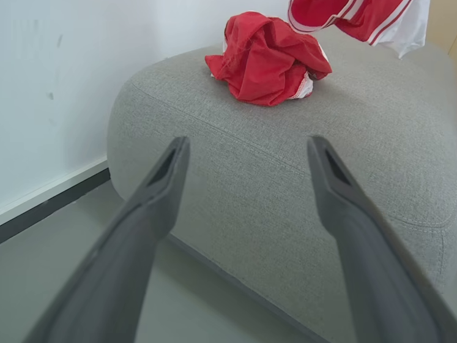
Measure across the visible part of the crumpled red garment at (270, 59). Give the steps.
Physical size ≈ 12.4 cm
Endpoints: (245, 101), (291, 27)
Size in pixels = √((291 - 245)² + (101 - 27)²) = 87 px
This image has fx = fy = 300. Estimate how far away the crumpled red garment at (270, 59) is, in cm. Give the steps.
Depth = focal length · physical size / size in pixels = 300 · 12.4 / 87 = 42.8 cm
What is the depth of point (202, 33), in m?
0.80
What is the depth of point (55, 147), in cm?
56.4
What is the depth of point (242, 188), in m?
0.39
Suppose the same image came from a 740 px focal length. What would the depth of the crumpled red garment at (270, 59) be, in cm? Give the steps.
Depth = focal length · physical size / size in pixels = 740 · 12.4 / 87 = 105.5 cm
